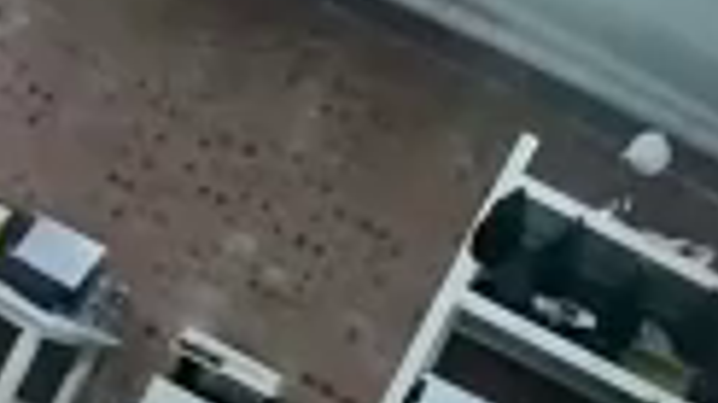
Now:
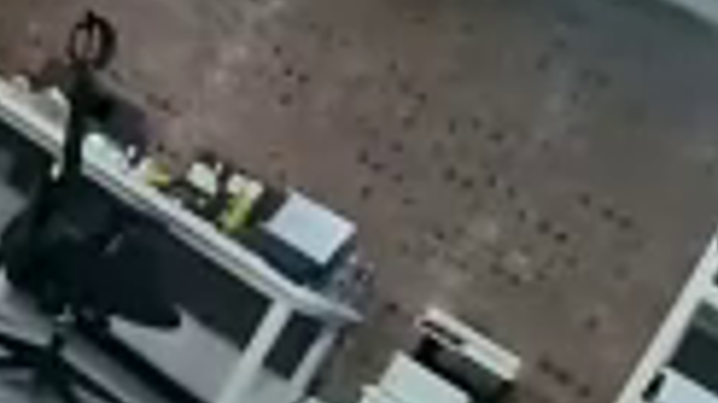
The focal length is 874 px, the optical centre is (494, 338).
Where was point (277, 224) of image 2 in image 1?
[23, 250]
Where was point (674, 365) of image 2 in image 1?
[435, 370]
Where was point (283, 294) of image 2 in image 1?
[32, 322]
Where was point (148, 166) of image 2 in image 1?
out of view
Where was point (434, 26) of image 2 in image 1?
[183, 41]
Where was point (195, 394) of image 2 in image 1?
out of view
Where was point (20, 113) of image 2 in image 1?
out of view
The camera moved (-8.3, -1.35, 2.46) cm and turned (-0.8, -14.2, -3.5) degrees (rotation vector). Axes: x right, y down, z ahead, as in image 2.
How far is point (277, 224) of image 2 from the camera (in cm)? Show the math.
In image 1: (23, 250)
Lens distortion: too large to triangulate
Estimated depth ≈ 330.6 cm
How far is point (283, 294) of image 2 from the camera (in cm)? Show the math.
In image 1: (32, 322)
Lens distortion: too large to triangulate
Estimated depth ≈ 290.5 cm
